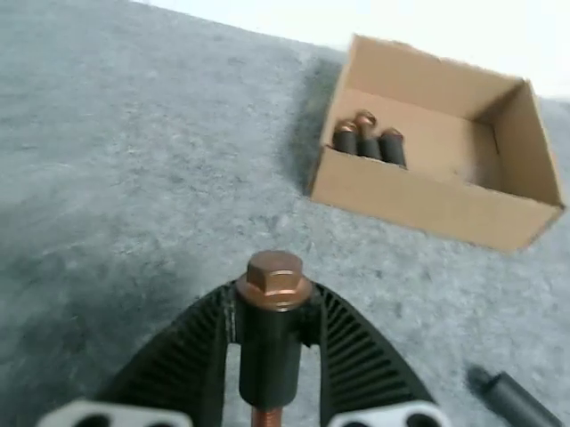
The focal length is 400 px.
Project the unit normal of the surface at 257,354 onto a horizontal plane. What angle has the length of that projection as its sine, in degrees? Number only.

71

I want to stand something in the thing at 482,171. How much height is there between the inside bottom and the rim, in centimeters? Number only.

5

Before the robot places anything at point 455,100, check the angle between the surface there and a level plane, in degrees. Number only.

89

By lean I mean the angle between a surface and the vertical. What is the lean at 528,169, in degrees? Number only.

0

